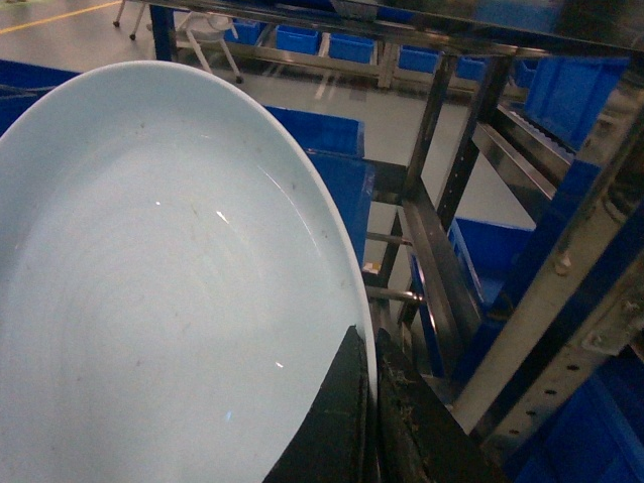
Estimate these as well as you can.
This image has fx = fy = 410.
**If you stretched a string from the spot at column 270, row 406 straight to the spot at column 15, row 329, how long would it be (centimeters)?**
10.1 centimetres

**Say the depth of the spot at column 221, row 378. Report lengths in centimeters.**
11.7 centimetres

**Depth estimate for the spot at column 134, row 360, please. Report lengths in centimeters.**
13.0 centimetres

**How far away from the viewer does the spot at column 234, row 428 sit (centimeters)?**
11.1 centimetres

